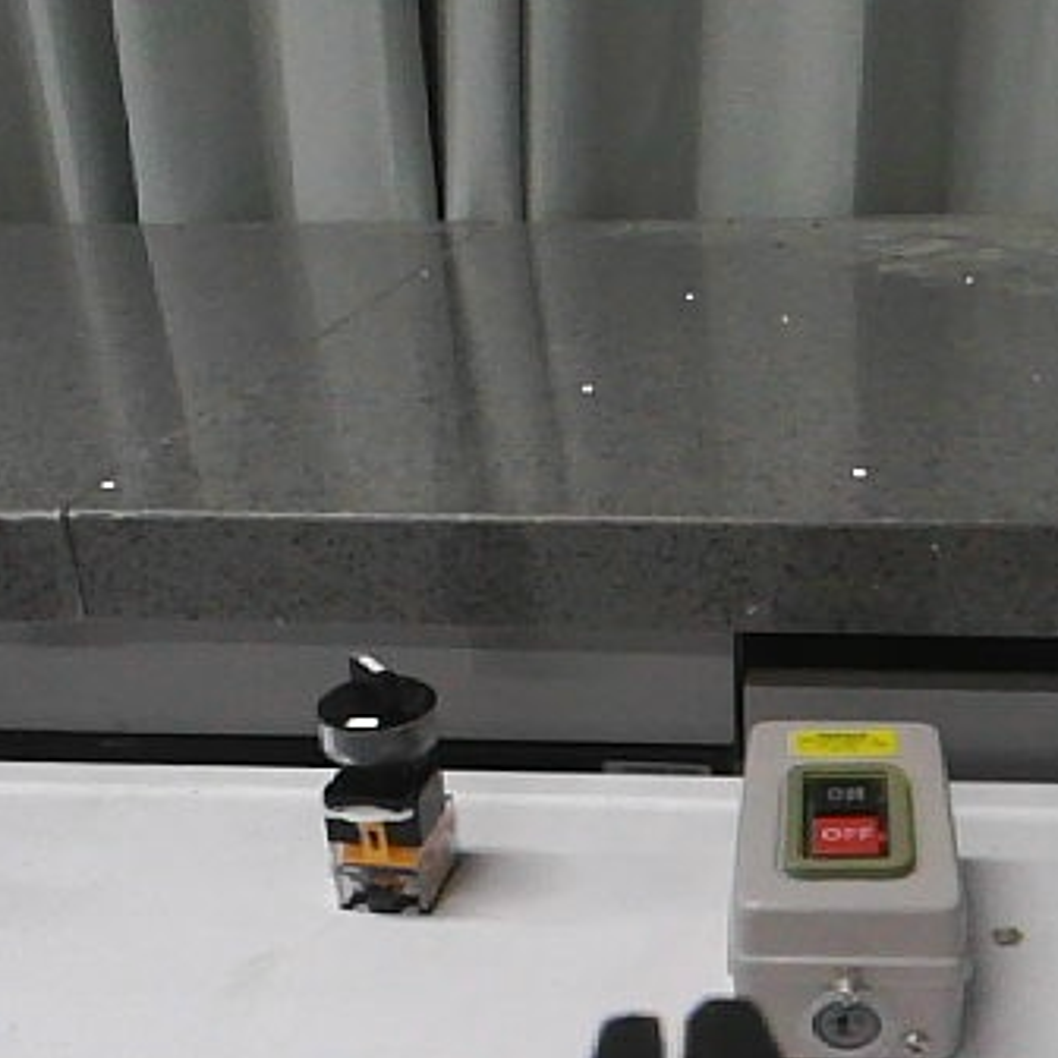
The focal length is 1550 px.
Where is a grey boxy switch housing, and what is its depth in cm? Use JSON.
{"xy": [848, 946], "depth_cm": 37.6}
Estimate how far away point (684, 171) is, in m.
1.085
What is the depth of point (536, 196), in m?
1.056
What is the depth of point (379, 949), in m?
0.450
